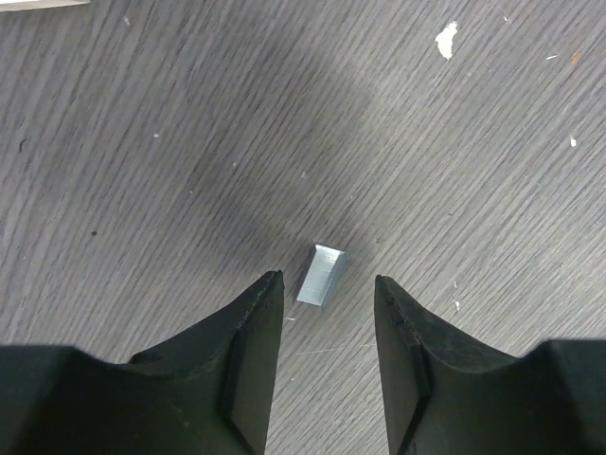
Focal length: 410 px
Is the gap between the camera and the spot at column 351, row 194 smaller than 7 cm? nope
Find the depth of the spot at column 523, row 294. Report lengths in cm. 17.0
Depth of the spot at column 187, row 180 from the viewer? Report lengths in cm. 14.0
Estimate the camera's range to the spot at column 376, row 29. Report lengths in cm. 12.3
